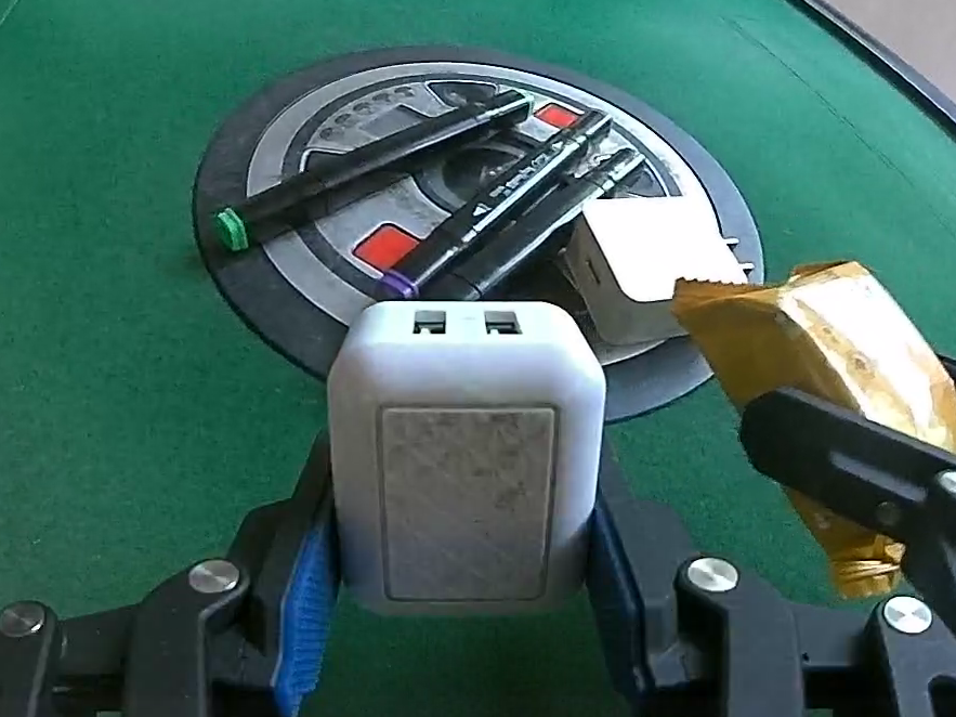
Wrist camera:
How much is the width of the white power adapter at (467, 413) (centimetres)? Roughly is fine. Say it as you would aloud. four centimetres
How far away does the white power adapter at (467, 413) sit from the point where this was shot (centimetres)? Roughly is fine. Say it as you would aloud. eight centimetres
